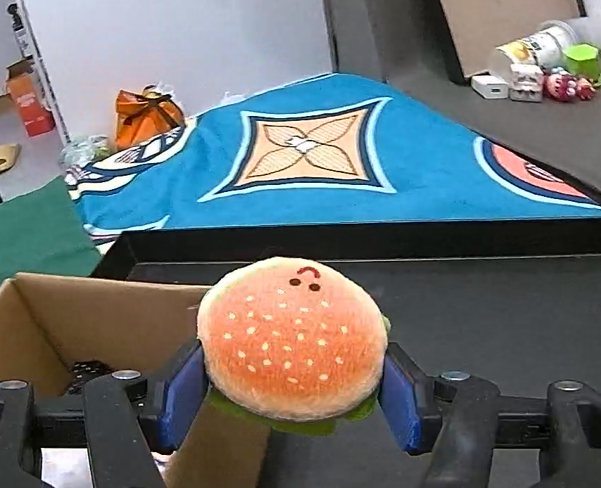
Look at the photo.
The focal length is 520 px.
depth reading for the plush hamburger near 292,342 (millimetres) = 120
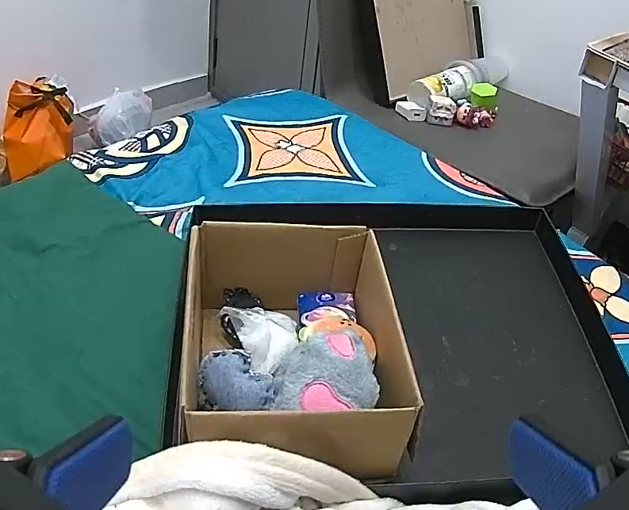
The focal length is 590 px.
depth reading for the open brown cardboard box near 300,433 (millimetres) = 345
